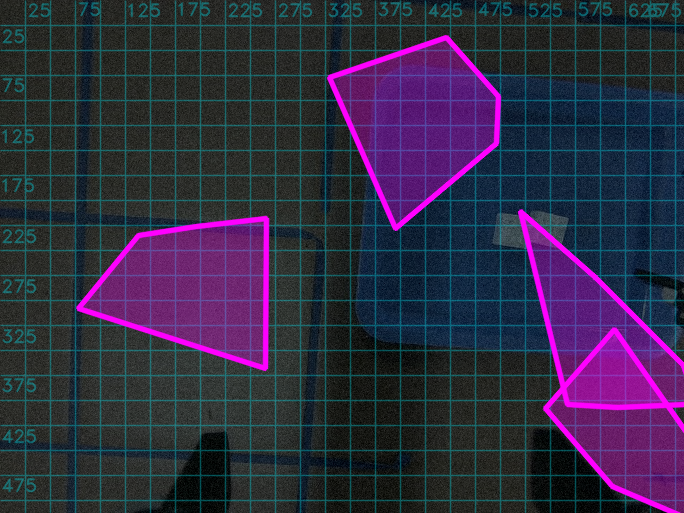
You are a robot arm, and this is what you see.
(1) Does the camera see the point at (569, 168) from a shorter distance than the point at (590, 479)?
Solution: nope
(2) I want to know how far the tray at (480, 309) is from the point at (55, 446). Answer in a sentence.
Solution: That's roughly 465 millimeters.
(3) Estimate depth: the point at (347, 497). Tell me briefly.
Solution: Around 532 millimeters.
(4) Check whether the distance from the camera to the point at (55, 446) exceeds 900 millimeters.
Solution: nope
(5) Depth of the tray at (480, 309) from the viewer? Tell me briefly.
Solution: About 520 millimeters from the camera.
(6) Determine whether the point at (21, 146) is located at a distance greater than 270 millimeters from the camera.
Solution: yep
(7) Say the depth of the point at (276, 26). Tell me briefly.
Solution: Roughly 487 millimeters from the viewpoint.
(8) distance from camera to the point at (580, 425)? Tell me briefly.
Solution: About 537 millimeters from the camera.
